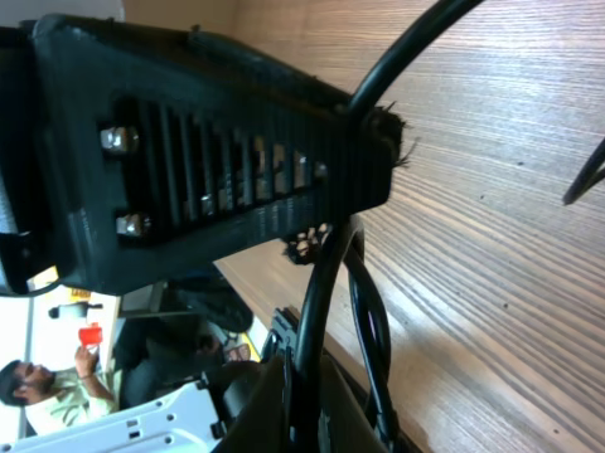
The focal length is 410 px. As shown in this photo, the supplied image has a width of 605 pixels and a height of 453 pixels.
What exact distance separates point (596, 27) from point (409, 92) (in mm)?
164

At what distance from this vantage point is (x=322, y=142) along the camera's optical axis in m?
0.091

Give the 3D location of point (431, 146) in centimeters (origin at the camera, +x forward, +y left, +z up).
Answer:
(38.8, -12.3, 7.6)

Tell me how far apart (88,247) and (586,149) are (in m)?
0.314

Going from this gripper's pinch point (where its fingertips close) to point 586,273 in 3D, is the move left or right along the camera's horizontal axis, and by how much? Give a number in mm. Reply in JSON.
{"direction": "right", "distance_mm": 195}

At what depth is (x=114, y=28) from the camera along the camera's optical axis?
3.41 inches

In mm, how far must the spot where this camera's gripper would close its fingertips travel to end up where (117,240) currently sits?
55

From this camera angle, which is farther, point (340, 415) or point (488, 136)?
point (488, 136)

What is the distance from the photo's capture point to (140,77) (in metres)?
0.086

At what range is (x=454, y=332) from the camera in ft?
1.172

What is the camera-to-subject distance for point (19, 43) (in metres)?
0.088

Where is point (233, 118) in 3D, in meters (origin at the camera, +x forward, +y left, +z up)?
(0.089, 0.015, 0.024)

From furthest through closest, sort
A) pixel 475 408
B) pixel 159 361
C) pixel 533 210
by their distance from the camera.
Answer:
1. pixel 159 361
2. pixel 475 408
3. pixel 533 210

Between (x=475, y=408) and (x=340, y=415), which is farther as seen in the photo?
(x=475, y=408)

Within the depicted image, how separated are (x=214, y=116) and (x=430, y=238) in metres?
0.328

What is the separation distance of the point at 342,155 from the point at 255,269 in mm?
575

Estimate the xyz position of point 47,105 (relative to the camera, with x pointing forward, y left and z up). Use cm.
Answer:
(8.8, 5.5, 2.6)

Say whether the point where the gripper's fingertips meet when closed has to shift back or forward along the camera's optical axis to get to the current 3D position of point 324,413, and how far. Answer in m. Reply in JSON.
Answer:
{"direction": "back", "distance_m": 0.029}

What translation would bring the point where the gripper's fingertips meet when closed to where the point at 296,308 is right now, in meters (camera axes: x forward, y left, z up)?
(0.461, 0.007, -0.077)

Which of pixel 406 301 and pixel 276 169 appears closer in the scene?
pixel 276 169

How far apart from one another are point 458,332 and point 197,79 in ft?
1.097

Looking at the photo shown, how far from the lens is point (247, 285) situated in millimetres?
676

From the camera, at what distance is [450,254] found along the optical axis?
0.365 metres

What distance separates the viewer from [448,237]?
0.367 metres

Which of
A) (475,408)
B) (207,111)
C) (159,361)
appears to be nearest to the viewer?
(207,111)

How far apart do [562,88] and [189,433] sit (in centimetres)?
39.0

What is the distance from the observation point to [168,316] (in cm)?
240.4
